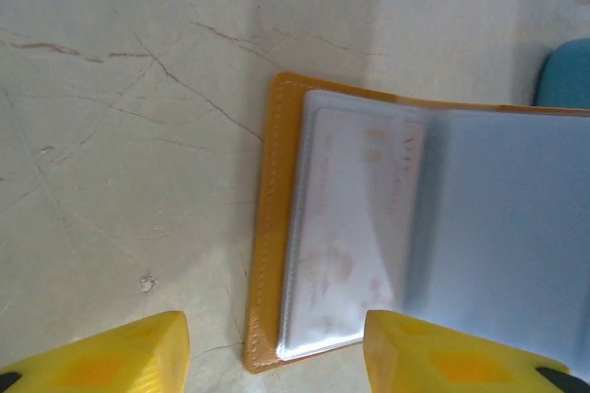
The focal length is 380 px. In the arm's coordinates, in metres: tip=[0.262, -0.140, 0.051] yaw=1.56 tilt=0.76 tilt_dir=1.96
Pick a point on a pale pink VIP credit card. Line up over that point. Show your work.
Pale pink VIP credit card: pixel (366, 155)
Where the gripper would land: (201, 286)
Offset right in the image ≈ 0.066 m
Offset up in the image ≈ 0.037 m
Image right, in the arm's axes = (cos(yaw), sin(yaw)) = (cos(1.56), sin(1.56)) = (0.011, 1.000)
Image up, in the arm's axes = (-sin(yaw), cos(yaw)) = (-1.000, 0.011)
Move = offset right × image right + offset up × image up = 0.066 × (0.011, 1.000) + 0.037 × (-1.000, 0.011) = (-0.036, 0.066) m
Target = tip + move = (0.262, -0.140) + (-0.036, 0.066) = (0.226, -0.074) m
Distance to move = √((-0.036)² + 0.066²) = 0.075 m
Lined up to begin with (within 0.02 m)? 0.075 ≥ 0.02, so no
